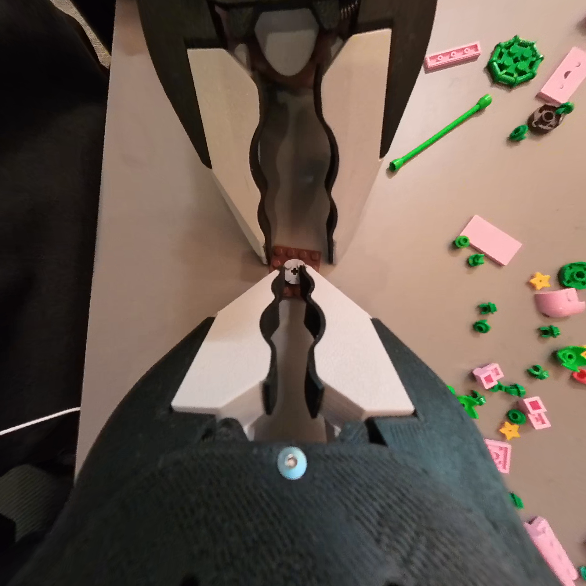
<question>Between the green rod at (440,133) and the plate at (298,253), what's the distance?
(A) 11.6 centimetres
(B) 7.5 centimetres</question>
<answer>(A) 11.6 centimetres</answer>
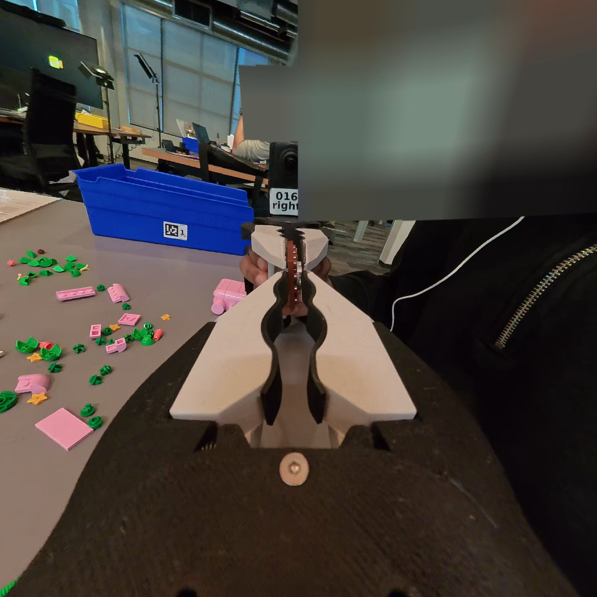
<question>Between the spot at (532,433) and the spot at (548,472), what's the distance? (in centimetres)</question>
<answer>2.0 centimetres</answer>
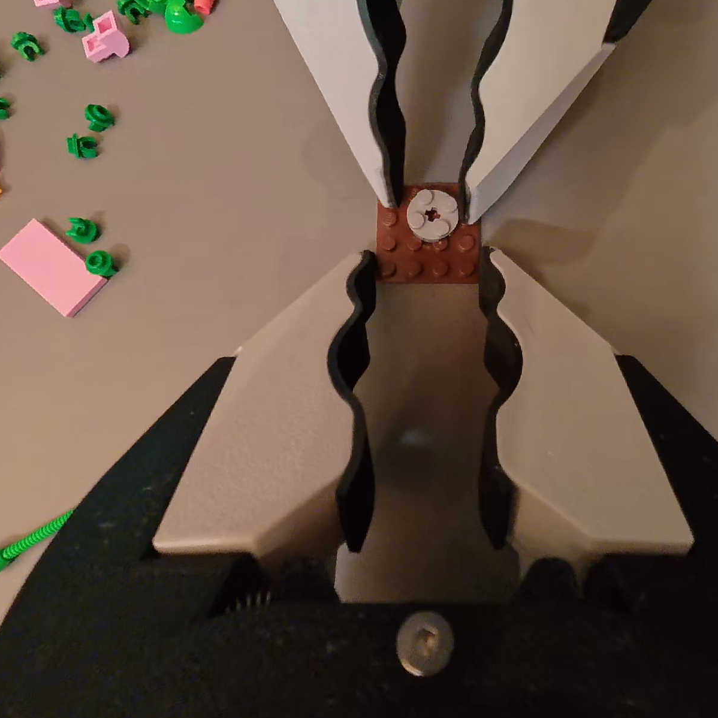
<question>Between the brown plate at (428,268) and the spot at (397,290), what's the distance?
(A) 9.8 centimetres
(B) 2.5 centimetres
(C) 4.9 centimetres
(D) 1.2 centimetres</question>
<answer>(D) 1.2 centimetres</answer>
